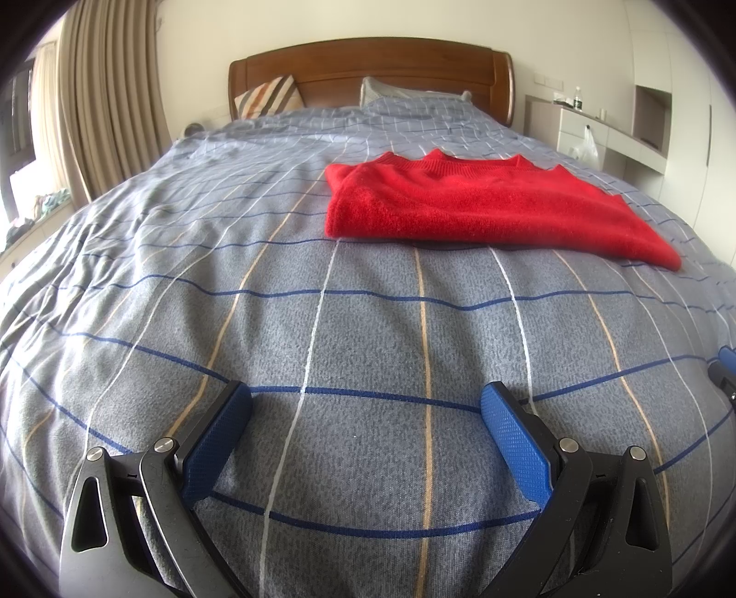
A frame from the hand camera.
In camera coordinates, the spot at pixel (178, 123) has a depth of 148.6 cm.
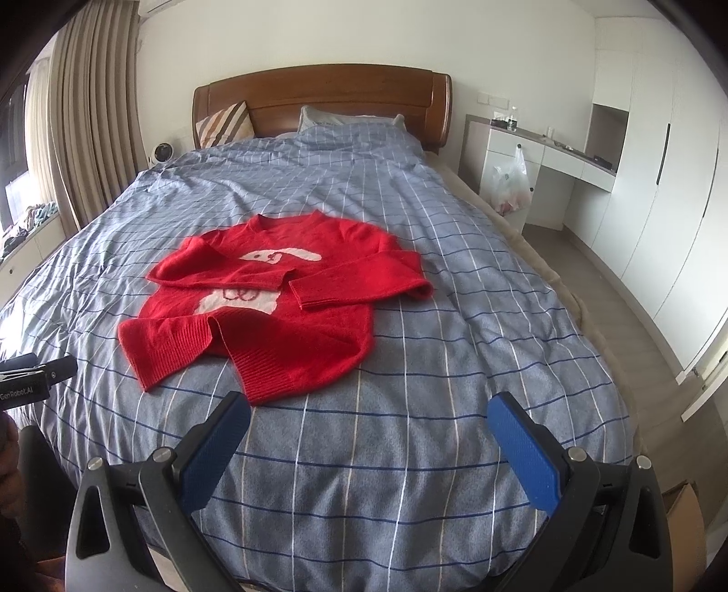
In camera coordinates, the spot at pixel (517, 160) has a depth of 132.3 cm.
